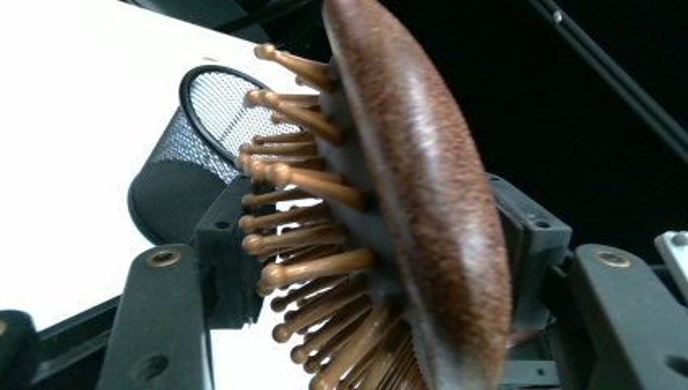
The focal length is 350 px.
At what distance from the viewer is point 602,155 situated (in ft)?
3.193

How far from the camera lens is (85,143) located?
0.779 ft

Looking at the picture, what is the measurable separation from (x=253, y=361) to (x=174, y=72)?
0.901ft

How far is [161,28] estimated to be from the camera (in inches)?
15.75

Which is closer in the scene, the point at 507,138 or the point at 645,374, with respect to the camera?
the point at 645,374

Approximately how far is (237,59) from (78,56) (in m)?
0.223

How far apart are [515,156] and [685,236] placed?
1069mm

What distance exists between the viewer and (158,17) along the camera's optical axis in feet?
1.348

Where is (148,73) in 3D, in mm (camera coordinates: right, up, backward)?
(-177, 109, -316)

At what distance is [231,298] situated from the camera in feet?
0.272

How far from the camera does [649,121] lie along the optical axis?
34.80 inches

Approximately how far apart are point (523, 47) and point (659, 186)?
52.8 cm

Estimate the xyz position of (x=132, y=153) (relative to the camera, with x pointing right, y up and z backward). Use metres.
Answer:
(-0.156, 0.031, -0.258)

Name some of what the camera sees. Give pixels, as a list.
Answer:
- round-tipped wooden pins (301, 236)

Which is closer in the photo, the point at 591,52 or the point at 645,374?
the point at 645,374

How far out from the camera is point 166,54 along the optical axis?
0.350 meters

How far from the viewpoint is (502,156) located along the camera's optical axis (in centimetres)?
114.6

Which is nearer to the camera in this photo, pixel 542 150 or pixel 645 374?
pixel 645 374
